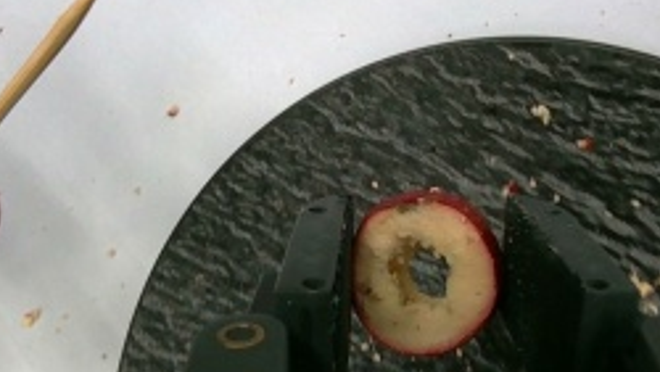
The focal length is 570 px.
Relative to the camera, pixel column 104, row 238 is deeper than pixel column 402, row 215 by 117 millimetres.
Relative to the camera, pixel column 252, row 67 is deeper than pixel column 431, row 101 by 50 millimetres.
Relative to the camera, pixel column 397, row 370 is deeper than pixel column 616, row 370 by 87 millimetres.
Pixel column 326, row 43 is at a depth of 203 millimetres.
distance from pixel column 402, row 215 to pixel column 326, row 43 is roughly 119 millimetres
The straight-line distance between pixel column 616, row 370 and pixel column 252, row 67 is 170 millimetres.
